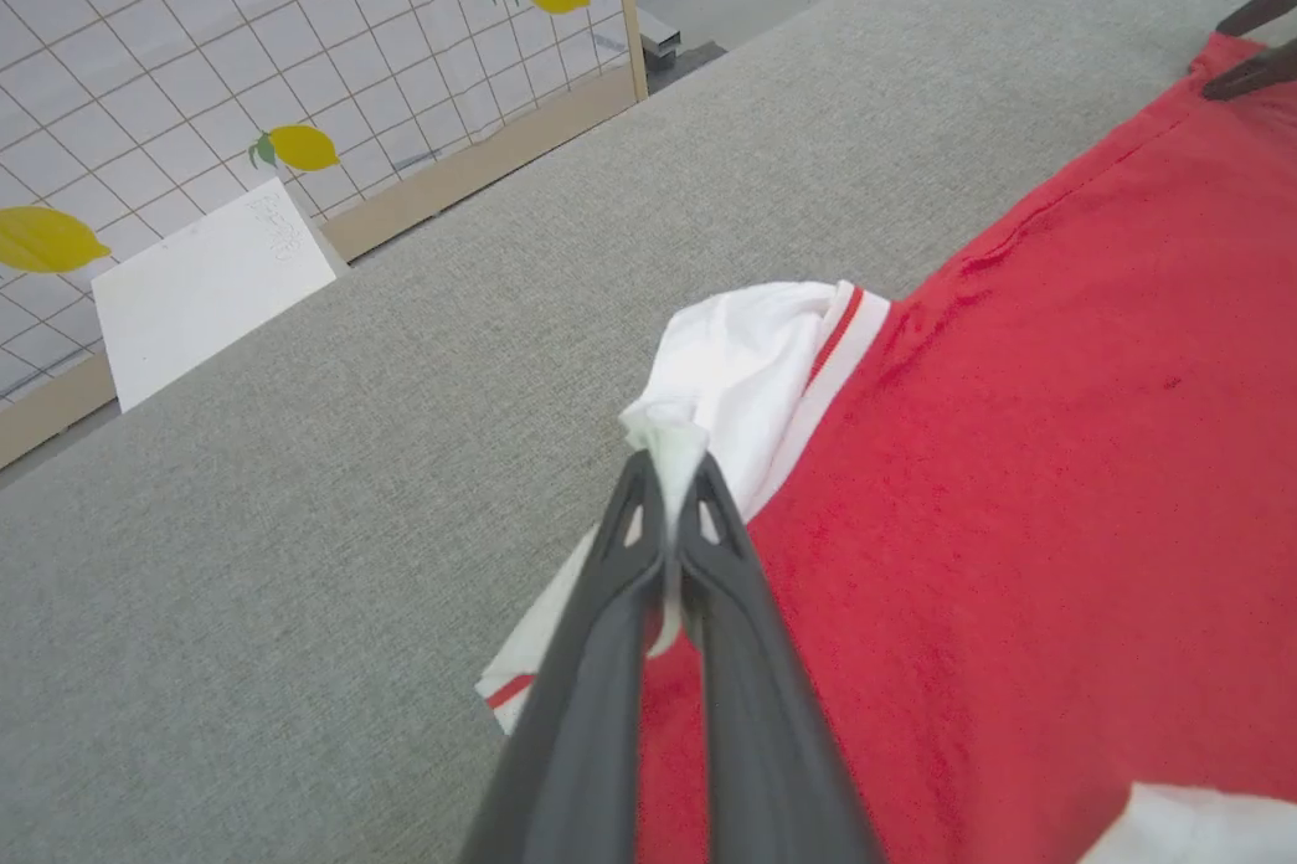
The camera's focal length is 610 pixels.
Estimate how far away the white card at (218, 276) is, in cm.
57.2
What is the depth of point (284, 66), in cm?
58.2
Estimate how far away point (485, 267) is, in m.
0.25
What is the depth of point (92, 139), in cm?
52.7
